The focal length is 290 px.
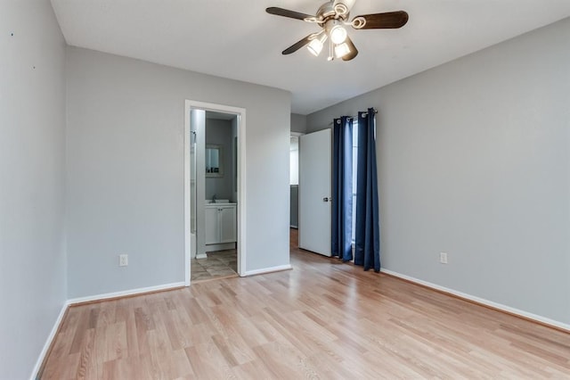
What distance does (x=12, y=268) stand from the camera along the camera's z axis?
139 cm

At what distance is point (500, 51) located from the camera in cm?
273

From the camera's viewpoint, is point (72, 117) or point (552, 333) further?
point (72, 117)

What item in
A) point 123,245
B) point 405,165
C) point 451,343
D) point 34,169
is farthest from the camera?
point 405,165

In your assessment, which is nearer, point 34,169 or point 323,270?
point 34,169

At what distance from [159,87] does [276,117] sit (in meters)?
1.50

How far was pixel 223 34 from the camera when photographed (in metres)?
2.56

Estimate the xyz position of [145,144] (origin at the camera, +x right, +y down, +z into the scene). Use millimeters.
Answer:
(-1509, -487, 3105)

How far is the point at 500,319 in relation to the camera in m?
2.54

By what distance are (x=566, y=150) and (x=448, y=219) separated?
117 cm

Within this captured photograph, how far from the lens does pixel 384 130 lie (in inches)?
153

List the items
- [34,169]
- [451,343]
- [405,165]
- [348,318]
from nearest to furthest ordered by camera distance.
[34,169] → [451,343] → [348,318] → [405,165]

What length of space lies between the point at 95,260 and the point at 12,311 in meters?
1.61

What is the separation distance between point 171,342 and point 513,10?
3623 millimetres

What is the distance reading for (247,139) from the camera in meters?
3.73

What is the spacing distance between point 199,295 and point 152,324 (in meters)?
0.67

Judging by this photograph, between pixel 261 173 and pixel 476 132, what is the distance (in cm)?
248

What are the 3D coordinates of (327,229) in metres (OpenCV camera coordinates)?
(0.69, 0.65, 4.71)

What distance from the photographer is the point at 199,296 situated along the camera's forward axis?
303 centimetres

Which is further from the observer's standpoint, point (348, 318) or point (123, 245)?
point (123, 245)

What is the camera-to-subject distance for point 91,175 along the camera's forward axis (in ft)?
9.34

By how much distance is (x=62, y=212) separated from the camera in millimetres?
2611

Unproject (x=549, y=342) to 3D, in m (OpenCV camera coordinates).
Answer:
(1.98, 1.14, 2.15)
